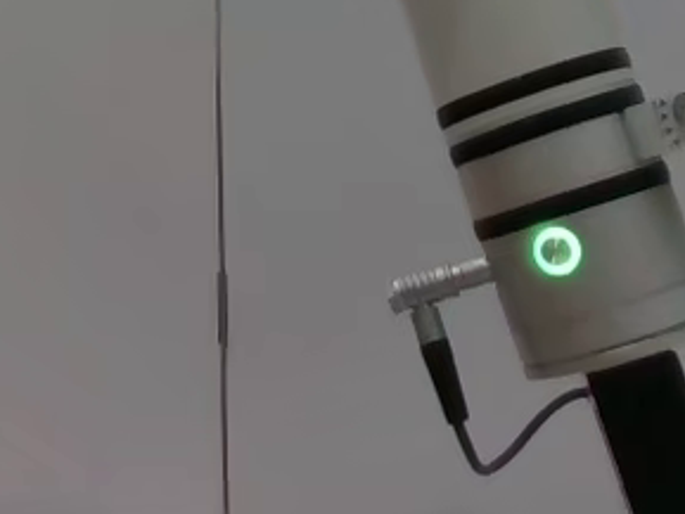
- depth at the surface at (413,181): 841 mm
- distance from camera to the surface at (494,384): 867 mm
- the surface at (503,339)/the surface at (551,31) farther from lens: The surface at (503,339)
- straight-line distance the surface at (39,380) to the surface at (503,339): 273 mm
- the surface at (368,347) z-depth: 851 mm
